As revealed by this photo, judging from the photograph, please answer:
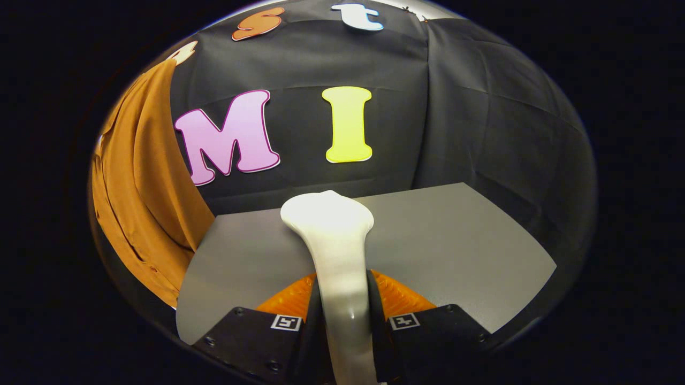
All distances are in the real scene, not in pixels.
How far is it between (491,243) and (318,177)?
1.895 feet

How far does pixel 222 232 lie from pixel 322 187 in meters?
0.468

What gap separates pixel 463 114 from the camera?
469 mm

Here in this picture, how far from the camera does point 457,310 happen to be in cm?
6.0

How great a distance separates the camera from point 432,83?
48.0 cm

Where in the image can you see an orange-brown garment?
(144, 203)

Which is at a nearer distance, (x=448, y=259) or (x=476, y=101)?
(x=448, y=259)

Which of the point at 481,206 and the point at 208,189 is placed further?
the point at 208,189

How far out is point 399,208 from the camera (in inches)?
10.74

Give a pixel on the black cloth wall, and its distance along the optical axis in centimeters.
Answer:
[481,123], 42.8 centimeters

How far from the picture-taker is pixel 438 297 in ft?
0.432

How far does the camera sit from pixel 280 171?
584mm

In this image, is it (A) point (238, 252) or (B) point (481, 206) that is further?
(B) point (481, 206)

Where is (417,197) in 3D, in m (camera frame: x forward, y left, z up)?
(0.305, -0.129, 0.006)

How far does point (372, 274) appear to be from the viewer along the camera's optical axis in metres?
0.133

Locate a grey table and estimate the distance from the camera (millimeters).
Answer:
[444,240], 203 millimeters

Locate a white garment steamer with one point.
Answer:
[334,246]

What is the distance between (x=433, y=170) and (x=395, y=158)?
179mm

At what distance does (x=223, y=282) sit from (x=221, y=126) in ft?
1.801

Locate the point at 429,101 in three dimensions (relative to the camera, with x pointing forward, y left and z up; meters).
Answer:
(0.538, -0.332, 0.450)

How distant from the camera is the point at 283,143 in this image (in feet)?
1.737
